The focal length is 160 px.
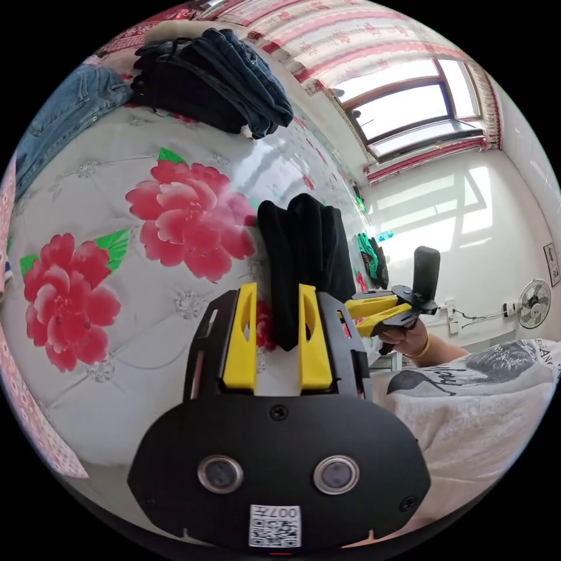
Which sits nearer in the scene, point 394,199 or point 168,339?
point 168,339

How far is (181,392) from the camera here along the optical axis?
13.1cm

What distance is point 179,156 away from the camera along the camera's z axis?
0.186 meters

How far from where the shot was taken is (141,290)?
0.133 metres

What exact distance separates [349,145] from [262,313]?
6.774 ft

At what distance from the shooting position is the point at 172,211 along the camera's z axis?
0.172m

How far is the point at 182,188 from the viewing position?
7.32 inches

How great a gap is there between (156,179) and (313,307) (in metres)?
0.254

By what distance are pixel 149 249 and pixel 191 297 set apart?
7.5 cm

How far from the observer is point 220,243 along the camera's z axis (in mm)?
218

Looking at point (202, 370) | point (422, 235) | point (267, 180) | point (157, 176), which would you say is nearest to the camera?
point (202, 370)

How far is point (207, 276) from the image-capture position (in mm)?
194

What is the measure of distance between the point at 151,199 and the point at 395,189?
2365mm

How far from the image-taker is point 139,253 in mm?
135

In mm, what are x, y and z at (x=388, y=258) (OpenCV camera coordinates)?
(1166, -296, 1555)

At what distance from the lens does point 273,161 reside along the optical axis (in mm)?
403

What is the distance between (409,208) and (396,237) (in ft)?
1.356

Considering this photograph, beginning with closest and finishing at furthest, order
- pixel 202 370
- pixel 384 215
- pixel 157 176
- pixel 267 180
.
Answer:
1. pixel 202 370
2. pixel 157 176
3. pixel 267 180
4. pixel 384 215

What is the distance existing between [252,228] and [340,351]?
25.1 cm

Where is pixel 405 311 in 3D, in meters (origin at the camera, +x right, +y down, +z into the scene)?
(0.166, 0.036, 0.182)

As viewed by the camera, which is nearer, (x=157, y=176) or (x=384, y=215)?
(x=157, y=176)

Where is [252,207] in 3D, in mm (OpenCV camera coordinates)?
(-55, -147, 287)

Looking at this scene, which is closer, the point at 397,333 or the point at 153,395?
the point at 153,395
